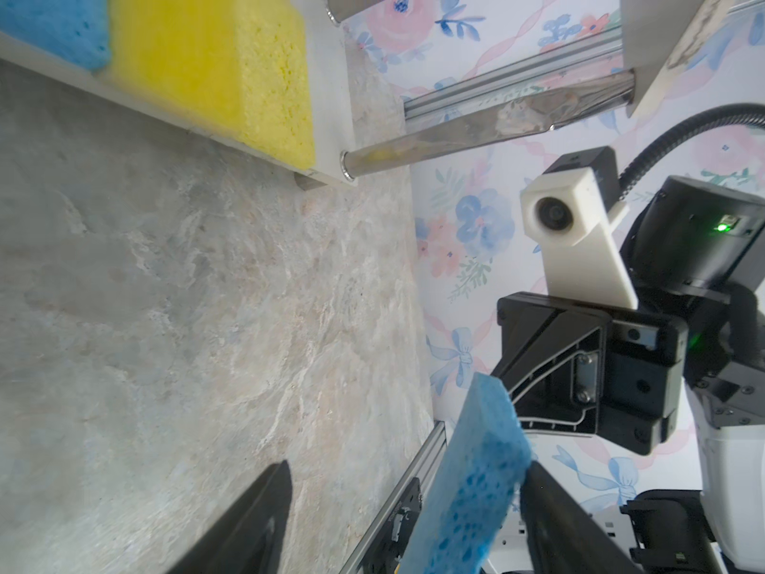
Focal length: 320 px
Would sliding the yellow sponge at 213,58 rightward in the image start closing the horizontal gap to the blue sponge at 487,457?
Yes

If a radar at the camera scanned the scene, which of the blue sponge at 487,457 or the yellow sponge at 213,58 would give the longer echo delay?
The yellow sponge

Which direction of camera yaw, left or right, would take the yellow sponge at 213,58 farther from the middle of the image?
Right

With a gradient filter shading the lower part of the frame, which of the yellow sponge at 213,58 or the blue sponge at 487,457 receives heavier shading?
The blue sponge

